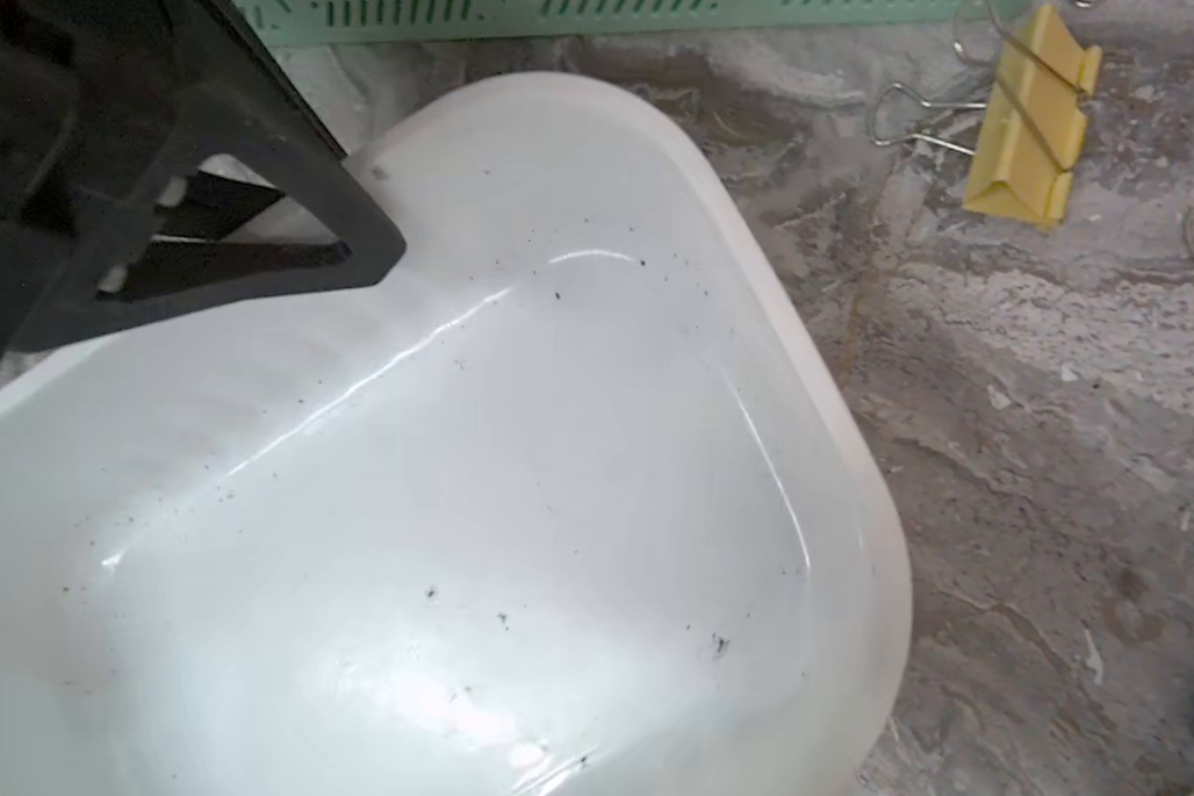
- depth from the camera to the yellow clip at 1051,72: 217 mm
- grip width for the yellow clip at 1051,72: 29 mm
